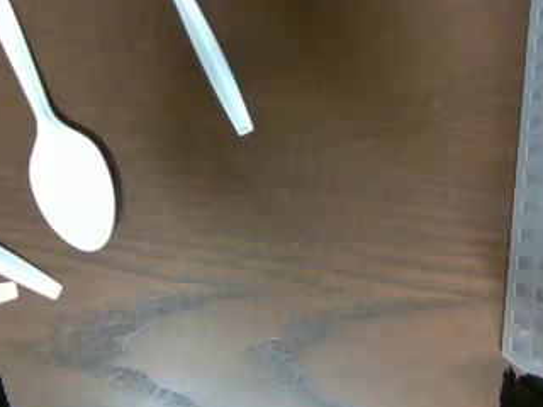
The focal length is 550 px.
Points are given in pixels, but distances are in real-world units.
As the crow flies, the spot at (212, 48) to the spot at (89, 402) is 18.9cm.
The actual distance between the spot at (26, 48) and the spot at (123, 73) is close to 5.0cm.
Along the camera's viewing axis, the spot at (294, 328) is 27.9cm out.
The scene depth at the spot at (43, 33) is 27.5cm.
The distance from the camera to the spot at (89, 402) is 27.2cm.
